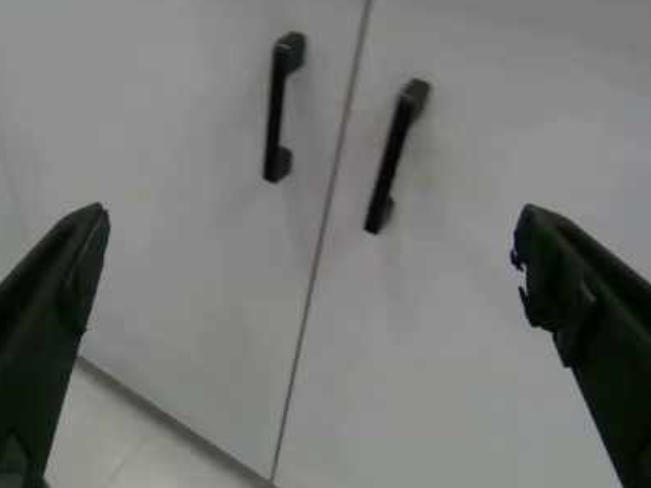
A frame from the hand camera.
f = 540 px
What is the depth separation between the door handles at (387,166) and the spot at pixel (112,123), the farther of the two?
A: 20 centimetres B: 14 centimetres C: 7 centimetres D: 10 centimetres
B
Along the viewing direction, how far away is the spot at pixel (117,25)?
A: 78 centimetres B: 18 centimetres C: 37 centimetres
C
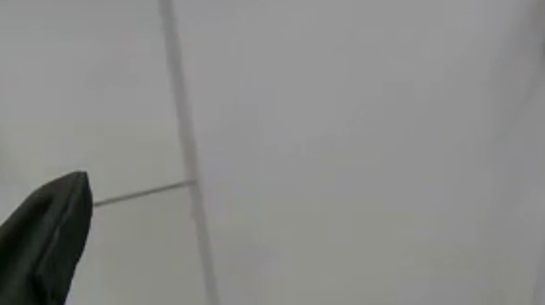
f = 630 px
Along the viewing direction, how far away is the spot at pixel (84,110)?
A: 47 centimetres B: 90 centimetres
A
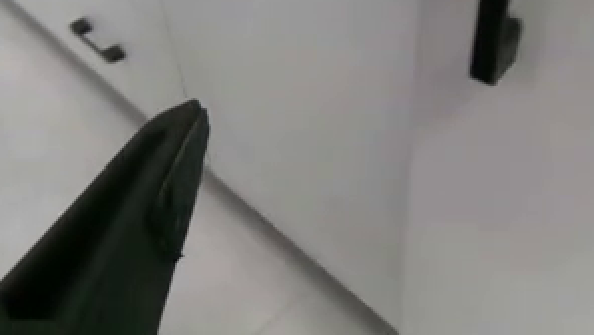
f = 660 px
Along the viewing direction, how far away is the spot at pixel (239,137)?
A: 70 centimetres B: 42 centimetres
A
